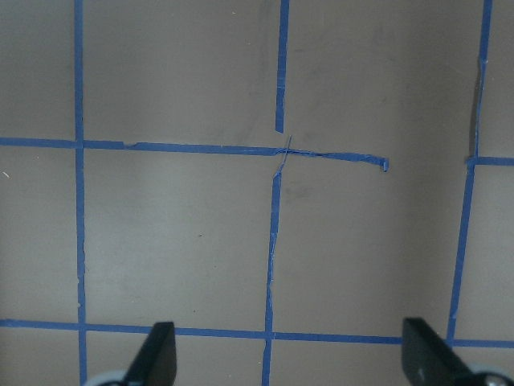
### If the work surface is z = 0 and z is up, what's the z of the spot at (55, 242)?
0.0 cm

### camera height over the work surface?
45.7 cm

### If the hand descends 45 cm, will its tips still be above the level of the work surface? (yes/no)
No

